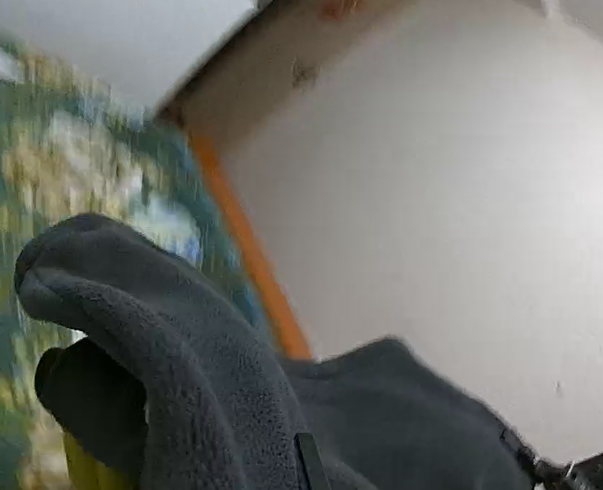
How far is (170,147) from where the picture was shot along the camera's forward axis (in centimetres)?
124.4

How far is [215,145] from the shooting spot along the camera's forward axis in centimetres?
304.2

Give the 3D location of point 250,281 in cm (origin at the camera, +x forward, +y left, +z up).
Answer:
(105.6, 12.3, -8.9)

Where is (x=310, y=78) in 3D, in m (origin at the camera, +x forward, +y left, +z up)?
(2.770, -0.084, 1.099)

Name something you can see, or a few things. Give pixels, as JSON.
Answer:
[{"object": "dark fleece", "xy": [210, 398]}]

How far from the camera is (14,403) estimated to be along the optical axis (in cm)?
38.6

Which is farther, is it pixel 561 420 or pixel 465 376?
pixel 465 376

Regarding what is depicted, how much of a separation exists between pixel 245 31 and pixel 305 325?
2374 millimetres

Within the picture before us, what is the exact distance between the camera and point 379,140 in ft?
7.831

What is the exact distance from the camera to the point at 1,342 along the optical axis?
42.3 centimetres

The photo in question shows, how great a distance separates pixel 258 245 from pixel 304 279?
400mm

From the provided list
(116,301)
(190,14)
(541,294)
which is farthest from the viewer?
(541,294)

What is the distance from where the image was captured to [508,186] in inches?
76.55

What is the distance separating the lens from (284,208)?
2594 millimetres

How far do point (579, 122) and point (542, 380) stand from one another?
48.18 inches

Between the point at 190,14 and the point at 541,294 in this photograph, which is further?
the point at 541,294

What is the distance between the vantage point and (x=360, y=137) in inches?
96.84

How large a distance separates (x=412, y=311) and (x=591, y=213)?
0.993m
